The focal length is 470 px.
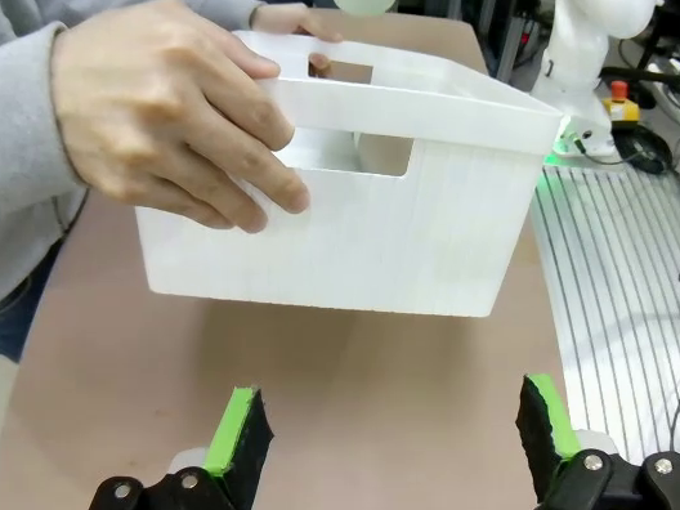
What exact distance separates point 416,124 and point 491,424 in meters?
0.313

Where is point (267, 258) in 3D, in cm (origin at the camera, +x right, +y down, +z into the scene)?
(-4.7, 0.2, 30.2)

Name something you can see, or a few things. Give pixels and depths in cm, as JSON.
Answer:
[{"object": "basket", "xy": [447, 232], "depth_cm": 29.5}]

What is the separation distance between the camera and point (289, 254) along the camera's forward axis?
11.82 inches

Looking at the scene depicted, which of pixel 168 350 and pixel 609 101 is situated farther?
pixel 609 101

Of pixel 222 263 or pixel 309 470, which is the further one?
pixel 309 470

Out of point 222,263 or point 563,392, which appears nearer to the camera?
point 222,263

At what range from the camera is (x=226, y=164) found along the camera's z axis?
7.64 inches

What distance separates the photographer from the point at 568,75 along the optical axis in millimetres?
741

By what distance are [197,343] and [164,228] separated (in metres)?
0.208

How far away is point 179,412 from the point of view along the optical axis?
0.416m

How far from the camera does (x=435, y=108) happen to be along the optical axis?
0.236 meters

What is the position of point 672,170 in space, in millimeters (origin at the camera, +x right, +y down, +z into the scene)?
(752, -191, 856)

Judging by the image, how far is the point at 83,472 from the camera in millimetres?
371

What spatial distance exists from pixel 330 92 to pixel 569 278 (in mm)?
605

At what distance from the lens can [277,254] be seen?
300 millimetres

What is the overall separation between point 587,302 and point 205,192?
2.141ft

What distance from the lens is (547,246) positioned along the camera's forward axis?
2.375ft
